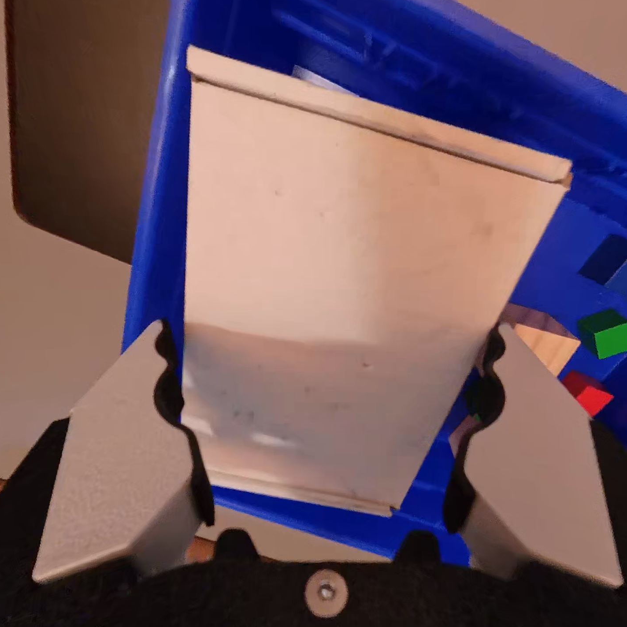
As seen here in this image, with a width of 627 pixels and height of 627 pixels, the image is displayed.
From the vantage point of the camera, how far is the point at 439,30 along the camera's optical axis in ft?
0.33

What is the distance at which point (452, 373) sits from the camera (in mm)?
125

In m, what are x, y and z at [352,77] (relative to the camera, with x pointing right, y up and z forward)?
(0.018, 0.101, 0.166)

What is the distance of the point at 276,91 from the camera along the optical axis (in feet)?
0.32

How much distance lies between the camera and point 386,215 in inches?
4.22

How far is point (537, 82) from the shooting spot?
10.2 cm

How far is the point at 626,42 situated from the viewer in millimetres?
172

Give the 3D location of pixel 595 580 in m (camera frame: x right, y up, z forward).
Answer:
(0.044, -0.042, 0.049)

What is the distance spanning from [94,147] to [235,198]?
157mm

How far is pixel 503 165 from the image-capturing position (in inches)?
3.88

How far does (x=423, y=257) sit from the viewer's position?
4.36 inches

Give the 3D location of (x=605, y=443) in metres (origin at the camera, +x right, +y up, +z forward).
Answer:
(0.065, -0.029, 0.073)

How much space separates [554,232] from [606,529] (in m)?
0.19

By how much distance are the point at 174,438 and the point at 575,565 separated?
78 millimetres

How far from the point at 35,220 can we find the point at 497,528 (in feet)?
0.95

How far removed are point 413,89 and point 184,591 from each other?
171 mm

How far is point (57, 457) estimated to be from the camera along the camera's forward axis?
74 millimetres
